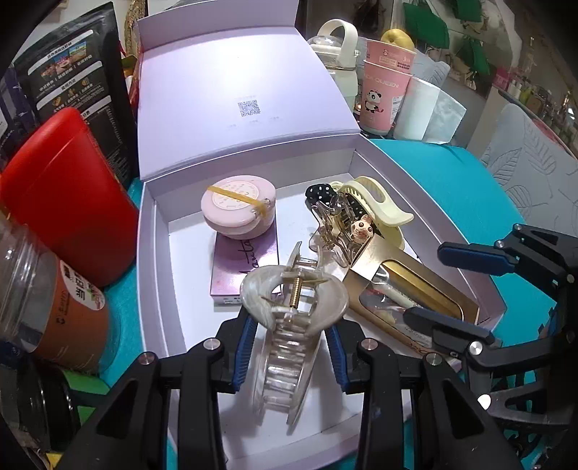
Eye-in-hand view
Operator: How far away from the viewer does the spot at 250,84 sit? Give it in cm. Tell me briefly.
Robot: Seen from the camera, the spot at 250,84 lies at a depth of 18.3 cm.
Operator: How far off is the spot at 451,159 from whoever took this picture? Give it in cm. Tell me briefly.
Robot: The spot at 451,159 lies at roughly 29.6 cm from the camera.
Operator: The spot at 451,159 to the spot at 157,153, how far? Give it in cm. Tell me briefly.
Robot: Measured point to point, the spot at 451,159 and the spot at 157,153 are 43.4 cm apart.
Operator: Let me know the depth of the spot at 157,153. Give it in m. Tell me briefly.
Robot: Along the camera's viewing axis, the spot at 157,153 is 0.159 m out.
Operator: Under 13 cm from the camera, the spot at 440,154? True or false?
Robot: false
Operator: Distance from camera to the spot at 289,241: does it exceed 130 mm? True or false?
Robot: true
